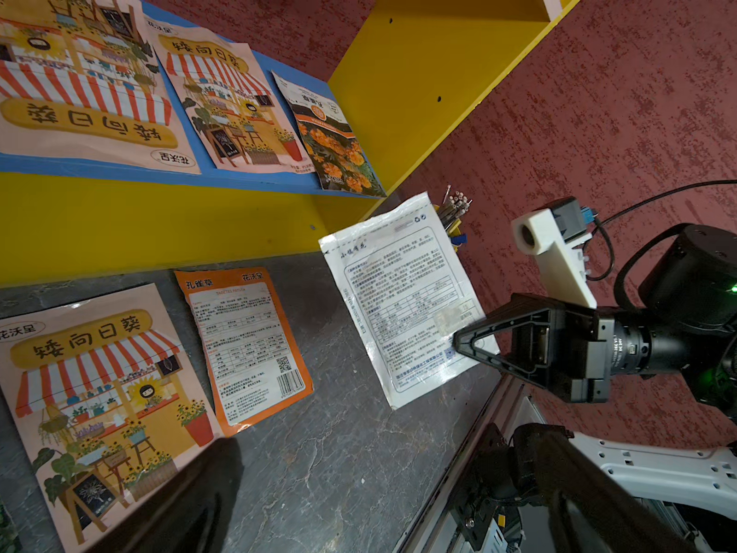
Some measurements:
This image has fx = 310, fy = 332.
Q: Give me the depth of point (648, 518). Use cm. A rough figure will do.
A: The camera is 6 centimeters from point (648, 518).
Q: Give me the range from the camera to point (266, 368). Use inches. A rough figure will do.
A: The depth is 14 inches.
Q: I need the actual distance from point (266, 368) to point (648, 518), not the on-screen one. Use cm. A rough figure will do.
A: Approximately 36 centimeters.
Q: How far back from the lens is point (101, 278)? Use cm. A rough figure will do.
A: Roughly 31 centimeters from the viewpoint.
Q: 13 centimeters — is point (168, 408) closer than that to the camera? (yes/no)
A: No.
